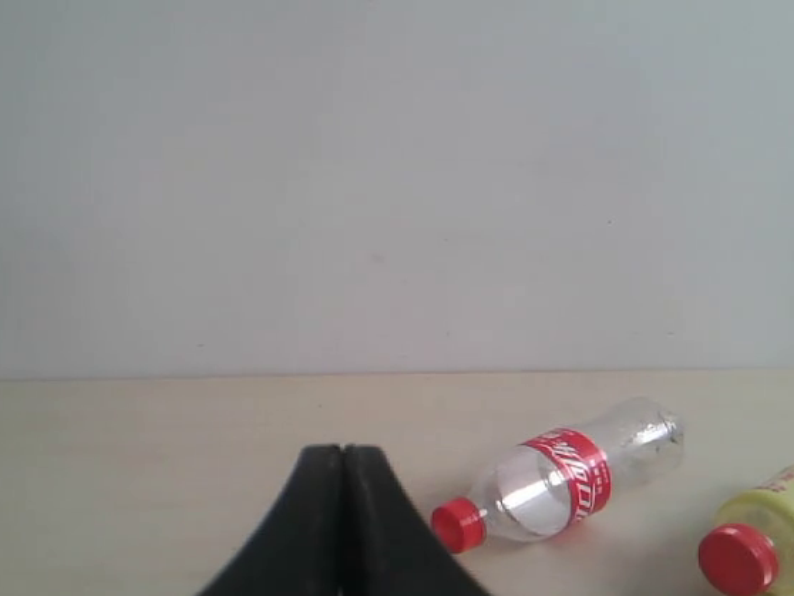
[request] Would a small pan to the right move the red cap at <737, 558> closer to the edge of the picture?
[reply] no
[request] Measuring x from the photo's centre, increasing to the left, is the white bottle at <558, 477>'s horizontal error negative or positive?
[reply] negative
[request] Imagine a barrier running down the left edge of the frame. Which would be nearer to it sideways, the red cap at <737, 558> or the white bottle at <558, 477>?
[reply] the white bottle
